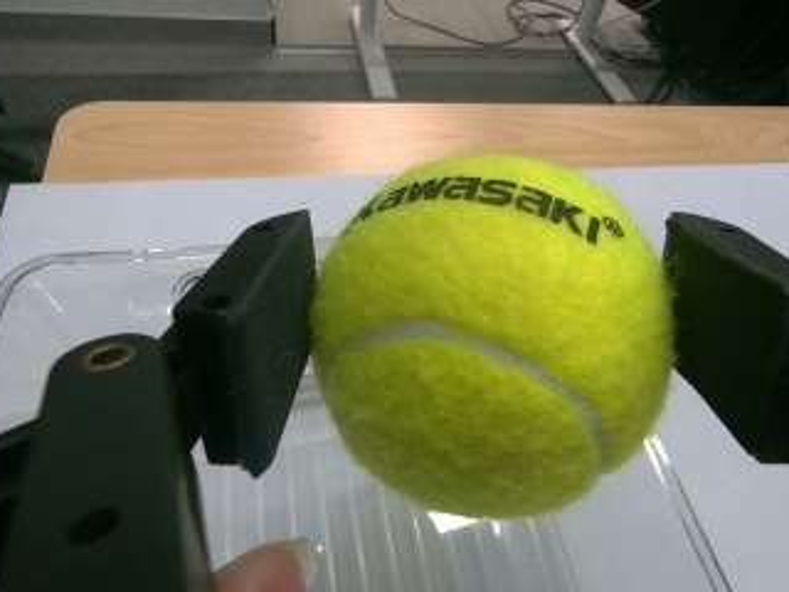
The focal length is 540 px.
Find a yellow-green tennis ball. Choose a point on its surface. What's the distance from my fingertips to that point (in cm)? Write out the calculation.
Where the fingertips would meet: pixel (477, 273), depth ≈ 10.8 cm
Yellow-green tennis ball: pixel (491, 309), depth ≈ 6.6 cm
Forward = object depth - fingertip depth = 6.6 - 10.8 = -4.2 cm
Right of the fingertips ≈ 0.0 cm
Down from the fingertips ≈ 0.6 cm
Straight-line distance = sqrt(forward^2 + right^2 + down^2) = sqrt((-4.2)^2 + 0.0^2 + 0.6^2) = 4.2 cm
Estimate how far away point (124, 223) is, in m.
0.25
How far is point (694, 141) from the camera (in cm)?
43.2
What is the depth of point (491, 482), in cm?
7.2
